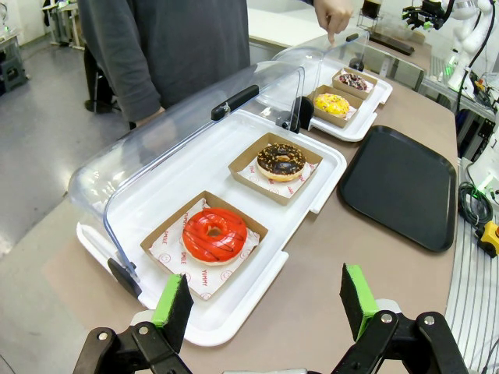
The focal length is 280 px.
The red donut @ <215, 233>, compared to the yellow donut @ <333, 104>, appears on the left side in the image.
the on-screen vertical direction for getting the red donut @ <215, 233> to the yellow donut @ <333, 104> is up
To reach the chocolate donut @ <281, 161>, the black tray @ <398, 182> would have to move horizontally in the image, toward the left.
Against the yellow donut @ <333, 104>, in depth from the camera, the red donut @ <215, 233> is closer.
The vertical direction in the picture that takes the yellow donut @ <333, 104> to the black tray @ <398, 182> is down.
